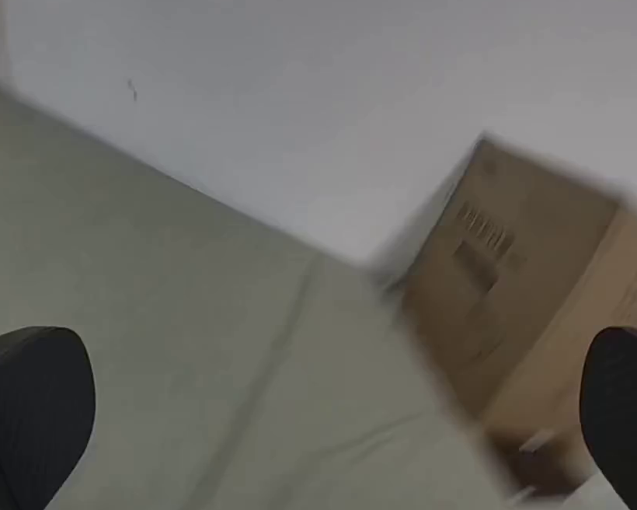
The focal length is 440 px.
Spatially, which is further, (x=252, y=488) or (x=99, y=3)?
(x=99, y=3)

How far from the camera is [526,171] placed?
0.929m

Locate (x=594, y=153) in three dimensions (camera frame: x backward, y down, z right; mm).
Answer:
(-1230, -279, 901)

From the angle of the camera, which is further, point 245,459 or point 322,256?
point 322,256

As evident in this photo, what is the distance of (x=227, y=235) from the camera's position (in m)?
1.012

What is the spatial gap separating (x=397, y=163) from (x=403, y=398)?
2.142 ft

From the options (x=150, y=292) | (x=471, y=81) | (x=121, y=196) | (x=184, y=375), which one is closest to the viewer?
(x=184, y=375)

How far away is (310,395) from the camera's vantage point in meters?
0.672

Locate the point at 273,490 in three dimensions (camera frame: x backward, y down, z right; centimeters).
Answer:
(-47.5, 27.6, -5.1)

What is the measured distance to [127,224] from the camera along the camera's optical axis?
802 millimetres

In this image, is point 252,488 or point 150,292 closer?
point 252,488

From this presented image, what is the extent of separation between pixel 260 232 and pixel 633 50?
51.61 inches

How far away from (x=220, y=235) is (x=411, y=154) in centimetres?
56.4

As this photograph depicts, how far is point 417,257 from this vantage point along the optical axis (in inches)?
50.48

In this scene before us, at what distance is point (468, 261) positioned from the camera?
3.371 ft

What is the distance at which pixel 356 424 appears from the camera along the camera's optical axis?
0.663m

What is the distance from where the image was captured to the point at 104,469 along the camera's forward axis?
38.0 centimetres

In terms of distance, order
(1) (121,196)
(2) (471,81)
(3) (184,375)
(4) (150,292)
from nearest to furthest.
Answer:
(3) (184,375)
(4) (150,292)
(1) (121,196)
(2) (471,81)

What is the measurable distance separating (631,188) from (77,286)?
1.634 metres

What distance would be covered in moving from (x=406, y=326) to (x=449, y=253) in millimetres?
220

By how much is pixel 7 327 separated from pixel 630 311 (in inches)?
38.37

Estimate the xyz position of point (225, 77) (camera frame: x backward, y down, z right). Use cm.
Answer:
(-105.1, -44.6, -24.4)

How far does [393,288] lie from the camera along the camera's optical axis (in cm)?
129.6
